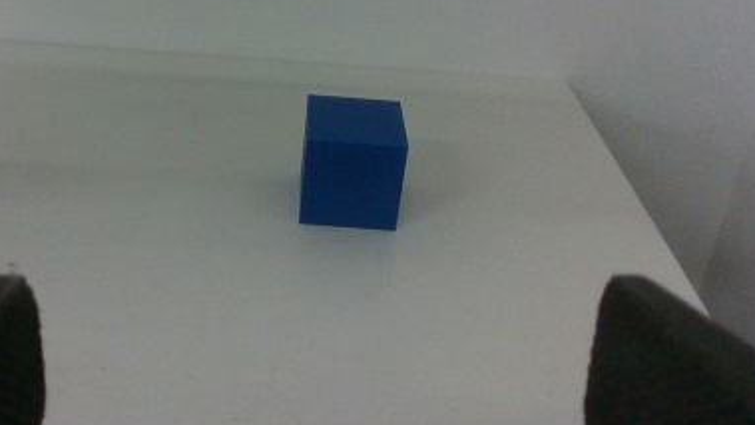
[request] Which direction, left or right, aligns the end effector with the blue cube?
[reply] Compared with the jaws, the blue cube is off to the right.
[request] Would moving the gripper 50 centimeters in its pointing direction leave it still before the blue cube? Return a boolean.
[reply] false
